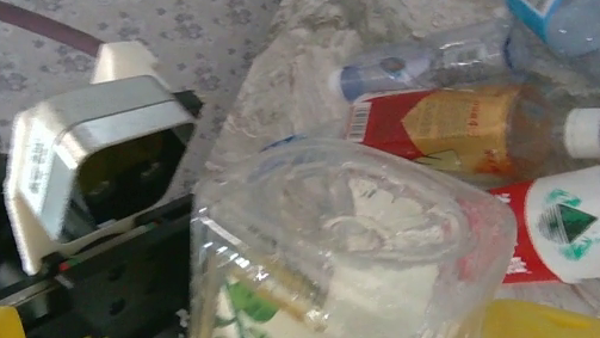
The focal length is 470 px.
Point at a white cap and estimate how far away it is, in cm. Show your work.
Location: (589, 126)
Edges: (589, 109), (589, 158)
Size in pixels = 158 − 109 = 49 px
True size ≈ 2.9 cm
Distance = focal length × true size / size in pixels = 470 × 2.9 / 49 = 27.8 cm
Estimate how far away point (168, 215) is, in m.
0.185
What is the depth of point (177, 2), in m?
0.681
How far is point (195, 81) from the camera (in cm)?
72.8
